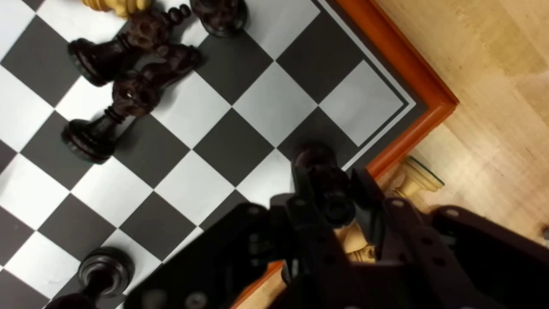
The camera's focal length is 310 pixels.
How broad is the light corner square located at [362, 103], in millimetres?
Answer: about 40 millimetres
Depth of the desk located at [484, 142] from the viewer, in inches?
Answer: about 9.3 inches
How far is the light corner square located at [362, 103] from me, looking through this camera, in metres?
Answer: about 0.207 metres
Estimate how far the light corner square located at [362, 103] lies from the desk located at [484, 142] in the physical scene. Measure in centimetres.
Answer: about 10.8 centimetres
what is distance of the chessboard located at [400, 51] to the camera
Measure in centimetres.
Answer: about 20.2 centimetres
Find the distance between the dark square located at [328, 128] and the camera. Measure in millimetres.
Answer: about 211 millimetres
